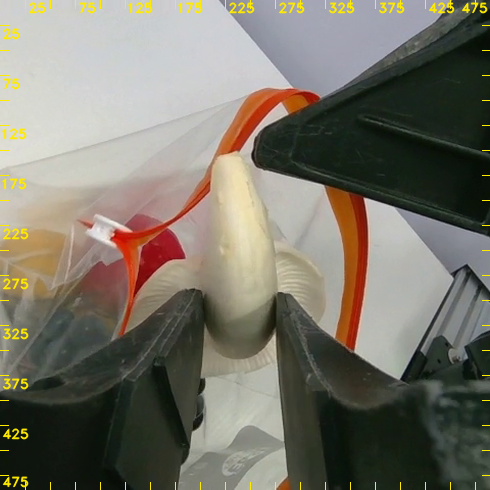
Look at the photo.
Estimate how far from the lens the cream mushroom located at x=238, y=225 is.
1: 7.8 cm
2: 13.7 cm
2
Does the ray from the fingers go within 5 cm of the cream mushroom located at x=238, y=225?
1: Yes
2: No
1
